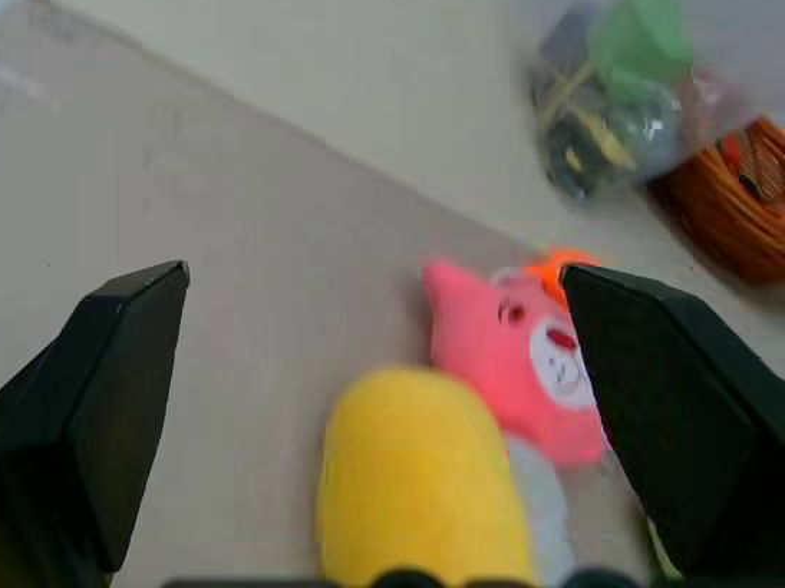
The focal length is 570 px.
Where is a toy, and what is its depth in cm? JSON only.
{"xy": [416, 486], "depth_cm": 16.2}
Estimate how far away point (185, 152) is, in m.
0.26
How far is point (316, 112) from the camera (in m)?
0.33
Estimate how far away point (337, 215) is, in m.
0.29
